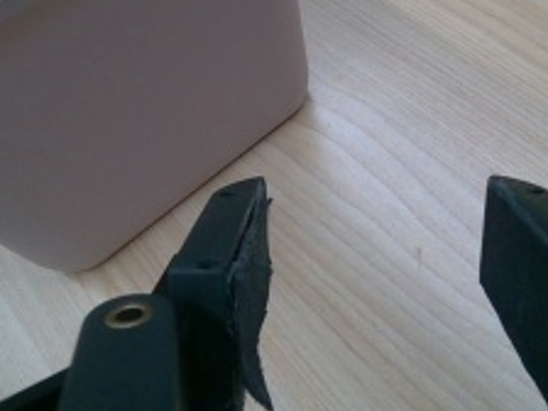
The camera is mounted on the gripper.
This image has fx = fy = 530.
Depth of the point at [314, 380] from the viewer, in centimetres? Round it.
20 centimetres.
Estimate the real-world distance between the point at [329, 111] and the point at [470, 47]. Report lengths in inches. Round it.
3 inches.
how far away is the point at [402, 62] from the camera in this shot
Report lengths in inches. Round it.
10 inches.
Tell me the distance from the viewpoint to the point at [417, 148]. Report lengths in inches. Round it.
9 inches.
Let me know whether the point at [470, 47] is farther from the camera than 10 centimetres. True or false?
True.
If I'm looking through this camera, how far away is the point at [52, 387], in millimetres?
71 millimetres.
